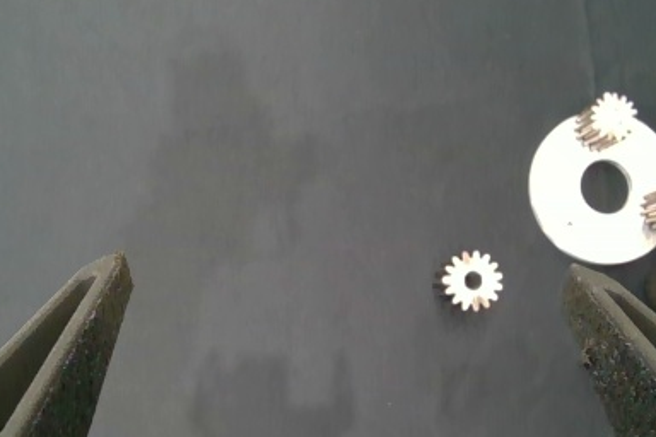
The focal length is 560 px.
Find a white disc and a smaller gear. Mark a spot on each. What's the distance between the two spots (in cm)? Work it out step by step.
White disc: pixel (602, 238), depth ≈ 49.9 cm
Smaller gear: pixel (474, 277), depth ≈ 46.7 cm
Gap across the image ≈ 13.2 cm
Depth gap = 49.9 - 46.7 = 3.2 cm
Total distance = sqrt(gap across the image^2 + depth gap^2) = sqrt(13.2^2 + 3.2^2) = 13.6 cm
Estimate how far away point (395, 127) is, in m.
0.50
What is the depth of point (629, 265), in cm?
50.2
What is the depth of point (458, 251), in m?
0.49
